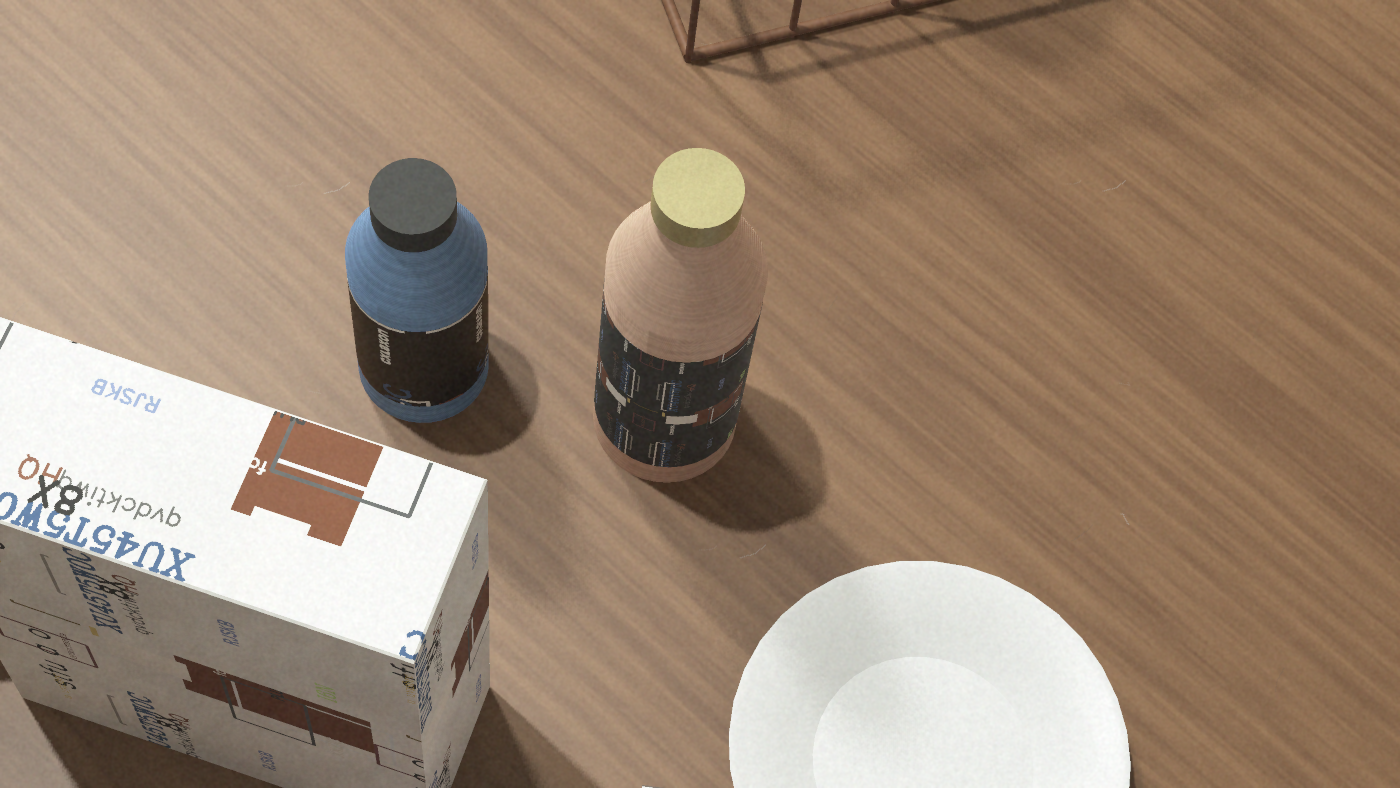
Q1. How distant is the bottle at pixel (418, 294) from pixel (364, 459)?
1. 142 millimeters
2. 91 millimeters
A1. 1.

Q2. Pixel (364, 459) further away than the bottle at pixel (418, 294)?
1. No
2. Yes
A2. 1.

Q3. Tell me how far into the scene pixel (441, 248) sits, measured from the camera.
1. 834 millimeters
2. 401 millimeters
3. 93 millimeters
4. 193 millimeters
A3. 1.

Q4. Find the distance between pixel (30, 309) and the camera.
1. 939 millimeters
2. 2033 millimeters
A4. 1.

